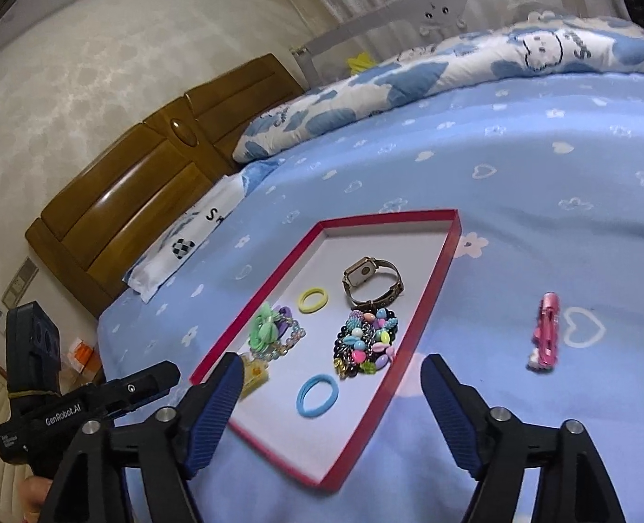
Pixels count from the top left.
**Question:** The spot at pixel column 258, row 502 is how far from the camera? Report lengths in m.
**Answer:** The spot at pixel column 258, row 502 sits about 0.161 m away.

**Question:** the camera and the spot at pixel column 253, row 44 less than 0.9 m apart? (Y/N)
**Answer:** N

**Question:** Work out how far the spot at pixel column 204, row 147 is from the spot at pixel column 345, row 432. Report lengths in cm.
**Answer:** Approximately 138.6 cm.

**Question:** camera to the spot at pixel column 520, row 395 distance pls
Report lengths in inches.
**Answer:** Approximately 5.3 in.

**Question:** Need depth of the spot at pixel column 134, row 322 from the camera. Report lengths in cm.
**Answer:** 65.4 cm from the camera.

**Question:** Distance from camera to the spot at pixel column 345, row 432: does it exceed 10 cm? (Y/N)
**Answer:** Y

